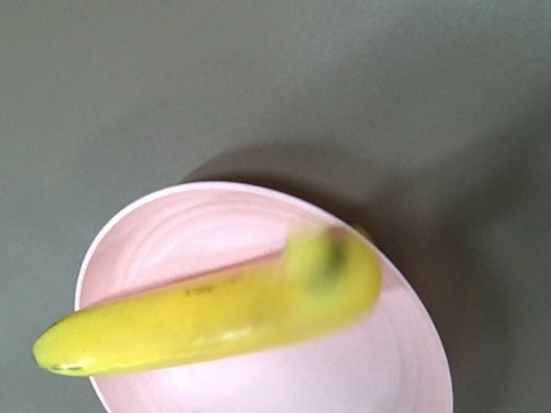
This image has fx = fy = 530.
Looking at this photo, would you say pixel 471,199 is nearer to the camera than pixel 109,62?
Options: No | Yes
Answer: Yes
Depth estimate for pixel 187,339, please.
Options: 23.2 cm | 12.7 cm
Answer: 23.2 cm
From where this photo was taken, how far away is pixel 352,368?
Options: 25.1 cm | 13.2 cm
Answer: 25.1 cm
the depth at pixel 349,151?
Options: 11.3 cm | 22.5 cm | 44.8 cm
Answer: 22.5 cm
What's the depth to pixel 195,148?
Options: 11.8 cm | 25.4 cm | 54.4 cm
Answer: 25.4 cm
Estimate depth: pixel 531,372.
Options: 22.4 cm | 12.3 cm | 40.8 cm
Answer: 22.4 cm
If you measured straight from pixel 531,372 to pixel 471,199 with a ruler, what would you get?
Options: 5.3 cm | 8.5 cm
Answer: 8.5 cm
